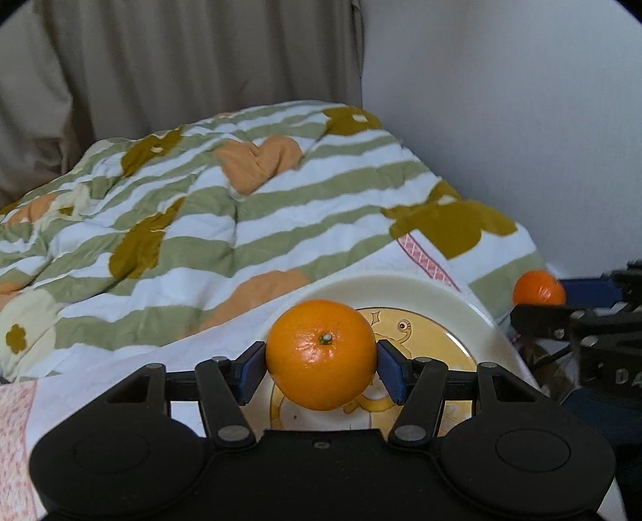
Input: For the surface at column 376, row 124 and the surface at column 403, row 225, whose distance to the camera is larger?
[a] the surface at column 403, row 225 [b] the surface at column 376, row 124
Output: b
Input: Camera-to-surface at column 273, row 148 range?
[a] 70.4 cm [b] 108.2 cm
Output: a
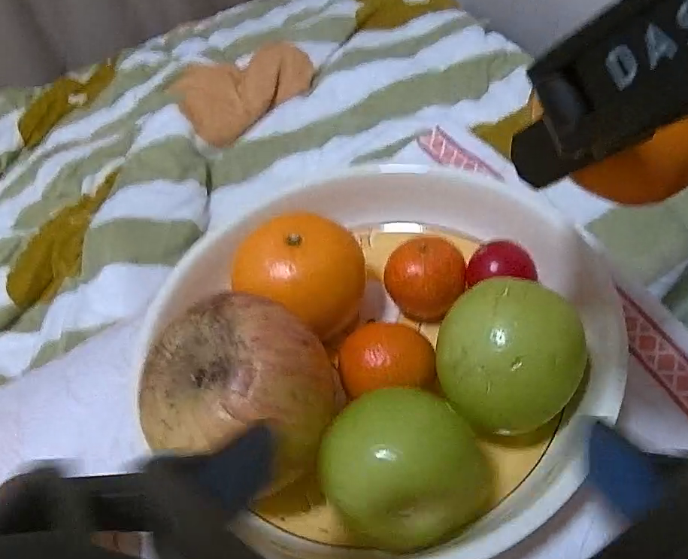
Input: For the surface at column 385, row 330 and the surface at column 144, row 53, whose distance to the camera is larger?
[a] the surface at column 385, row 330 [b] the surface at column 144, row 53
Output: b
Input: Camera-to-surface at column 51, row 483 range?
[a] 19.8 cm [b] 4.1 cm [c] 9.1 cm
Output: c
